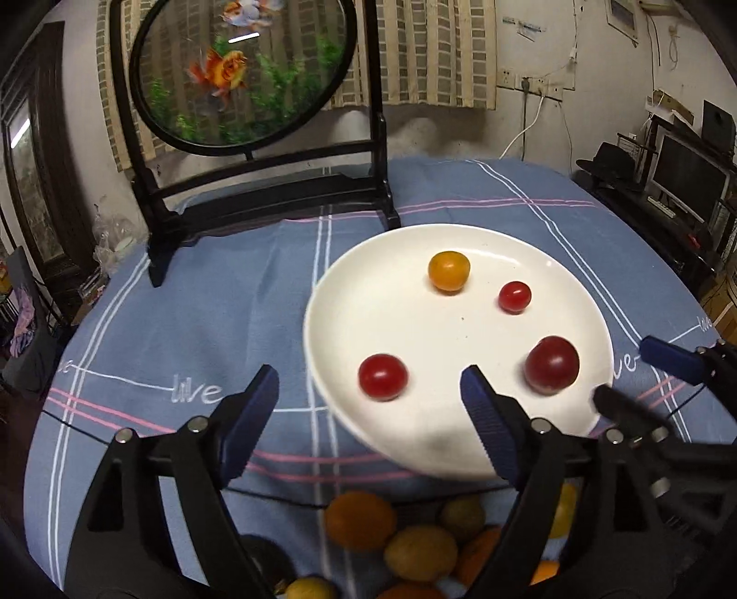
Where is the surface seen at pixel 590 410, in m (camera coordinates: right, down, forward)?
(0.150, 0.080, 0.135)

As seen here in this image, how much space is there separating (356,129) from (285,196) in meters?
0.671

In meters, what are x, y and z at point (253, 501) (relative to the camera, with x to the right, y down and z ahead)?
(-0.071, 0.130, 0.130)

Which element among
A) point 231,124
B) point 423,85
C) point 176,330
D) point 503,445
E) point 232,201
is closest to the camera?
point 503,445

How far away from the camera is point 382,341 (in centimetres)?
22.2

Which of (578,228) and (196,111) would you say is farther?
(578,228)

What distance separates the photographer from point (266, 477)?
0.144 metres

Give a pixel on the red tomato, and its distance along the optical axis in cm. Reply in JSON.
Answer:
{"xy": [383, 376], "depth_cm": 16.9}

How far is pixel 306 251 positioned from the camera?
329 millimetres

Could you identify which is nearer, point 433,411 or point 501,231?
point 433,411

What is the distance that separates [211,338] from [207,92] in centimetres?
29.2

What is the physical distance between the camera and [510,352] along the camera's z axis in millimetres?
206

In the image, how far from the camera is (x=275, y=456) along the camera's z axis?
0.161 metres

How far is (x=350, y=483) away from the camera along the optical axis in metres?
0.147

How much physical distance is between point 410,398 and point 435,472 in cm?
6.7

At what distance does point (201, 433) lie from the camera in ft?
0.212

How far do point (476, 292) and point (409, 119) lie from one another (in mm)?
857

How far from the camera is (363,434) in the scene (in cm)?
13.9
